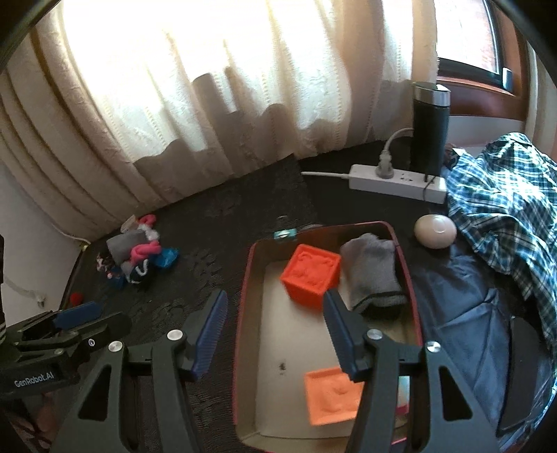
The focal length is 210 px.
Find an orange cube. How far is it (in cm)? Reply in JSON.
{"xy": [309, 275], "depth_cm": 22.5}
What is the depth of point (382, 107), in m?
0.371
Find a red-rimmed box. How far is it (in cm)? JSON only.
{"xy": [243, 299], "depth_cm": 22.3}
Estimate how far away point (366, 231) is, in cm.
24.4
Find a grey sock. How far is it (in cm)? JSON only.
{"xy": [372, 272], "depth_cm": 20.3}
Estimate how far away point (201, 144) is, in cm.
38.6
